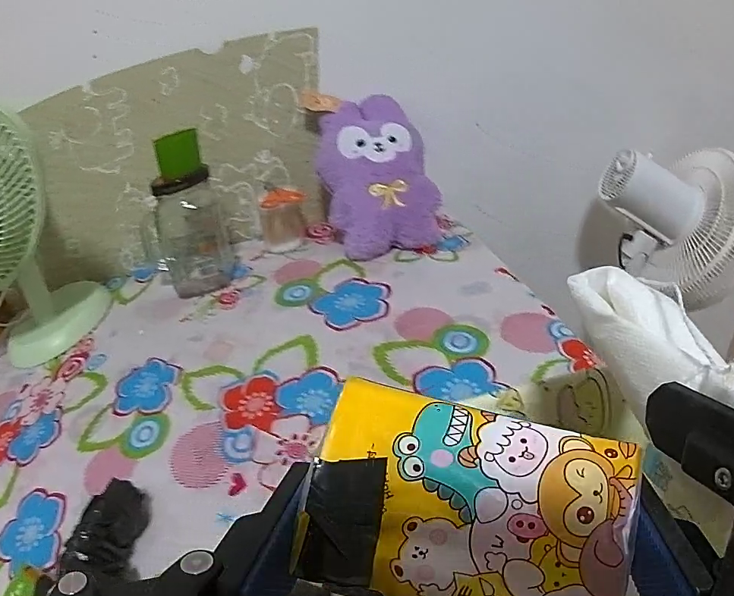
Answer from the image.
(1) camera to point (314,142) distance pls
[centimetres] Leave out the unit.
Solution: 62.8
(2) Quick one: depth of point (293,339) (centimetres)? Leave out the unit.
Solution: 43.7
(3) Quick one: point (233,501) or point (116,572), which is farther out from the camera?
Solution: point (233,501)
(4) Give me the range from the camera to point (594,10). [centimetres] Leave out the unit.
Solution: 59.2
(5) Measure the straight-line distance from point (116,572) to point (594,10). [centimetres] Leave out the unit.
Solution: 89.1
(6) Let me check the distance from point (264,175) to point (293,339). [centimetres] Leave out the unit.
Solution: 29.8
